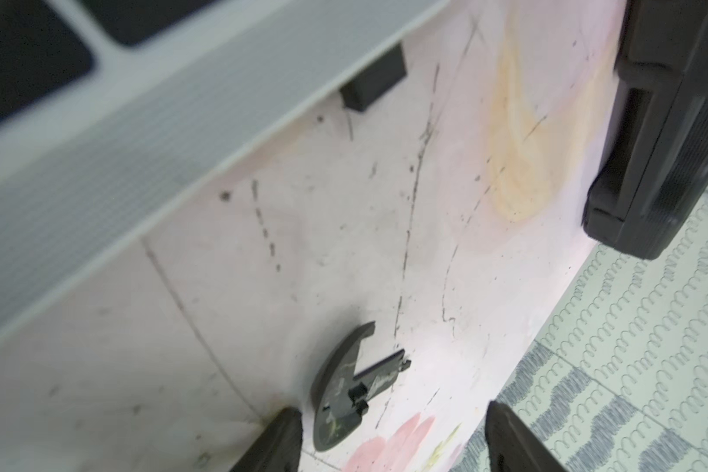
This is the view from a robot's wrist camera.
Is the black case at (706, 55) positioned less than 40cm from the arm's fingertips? Yes.
